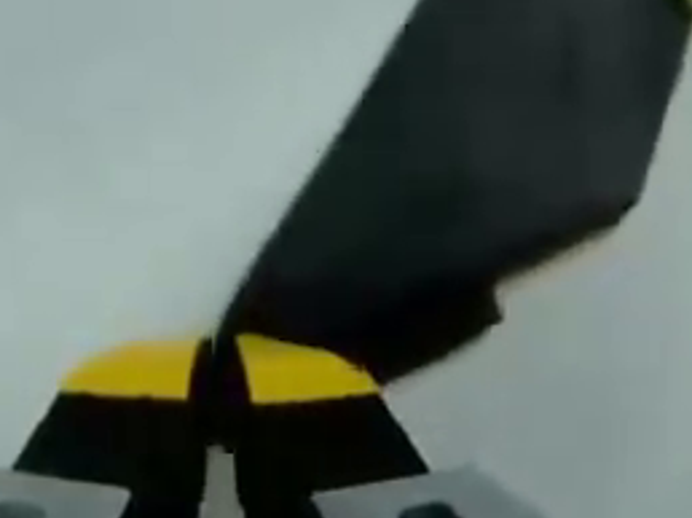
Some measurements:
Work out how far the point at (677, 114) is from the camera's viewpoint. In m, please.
approx. 0.239 m
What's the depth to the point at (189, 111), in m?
approx. 0.155 m
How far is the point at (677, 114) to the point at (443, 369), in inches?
approx. 7.1 in
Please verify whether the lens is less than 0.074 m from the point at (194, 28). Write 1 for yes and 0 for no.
0
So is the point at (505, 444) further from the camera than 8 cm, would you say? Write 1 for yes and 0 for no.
1
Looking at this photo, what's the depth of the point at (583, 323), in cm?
approx. 18.4 cm
